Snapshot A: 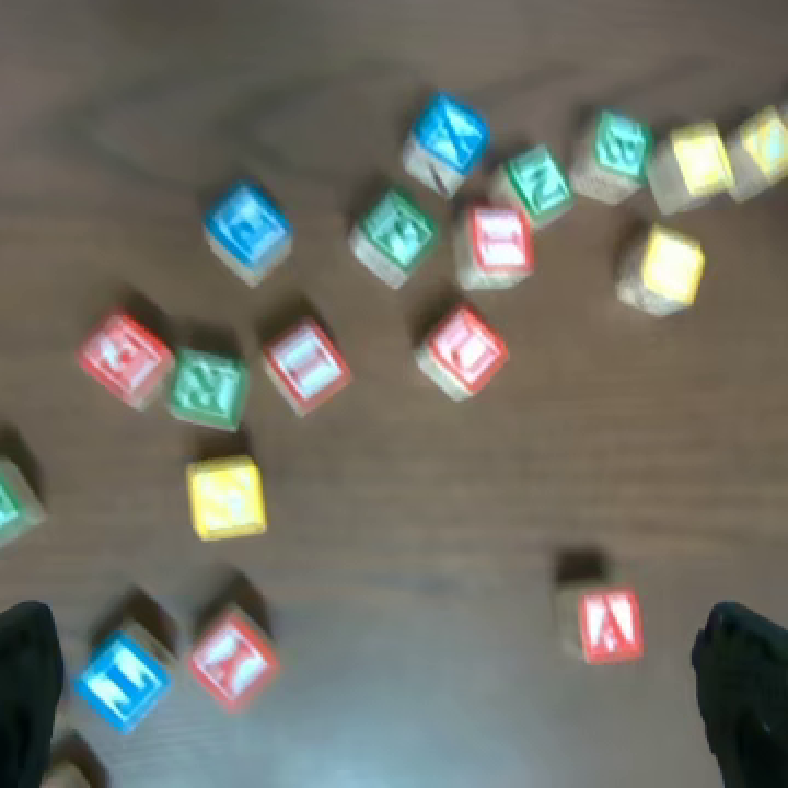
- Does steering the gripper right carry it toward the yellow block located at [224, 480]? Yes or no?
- No
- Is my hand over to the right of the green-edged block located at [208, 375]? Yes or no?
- Yes
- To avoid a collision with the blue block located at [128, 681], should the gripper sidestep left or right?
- Right
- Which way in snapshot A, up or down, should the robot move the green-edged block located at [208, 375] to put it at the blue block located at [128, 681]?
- Down
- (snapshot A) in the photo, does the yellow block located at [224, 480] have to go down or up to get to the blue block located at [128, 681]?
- Down
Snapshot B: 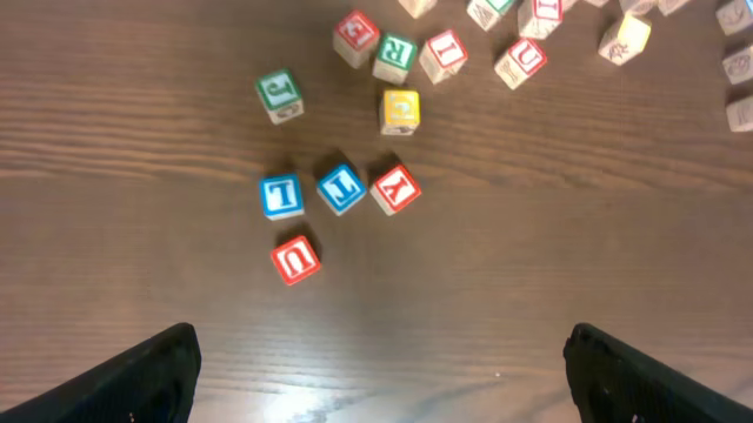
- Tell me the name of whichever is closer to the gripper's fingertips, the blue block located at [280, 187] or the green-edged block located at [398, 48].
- The blue block
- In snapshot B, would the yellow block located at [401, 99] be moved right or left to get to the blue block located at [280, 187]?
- Left
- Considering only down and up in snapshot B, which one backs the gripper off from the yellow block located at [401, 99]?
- Down
